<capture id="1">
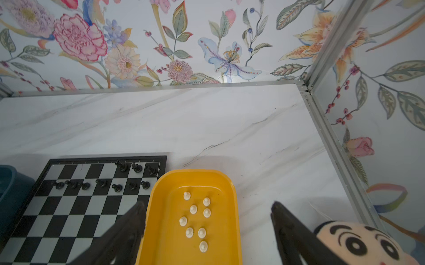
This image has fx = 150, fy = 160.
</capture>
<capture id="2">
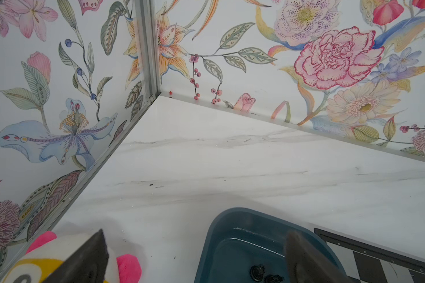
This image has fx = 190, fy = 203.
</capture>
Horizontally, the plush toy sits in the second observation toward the left.
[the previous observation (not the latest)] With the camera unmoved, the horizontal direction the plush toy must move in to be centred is left.
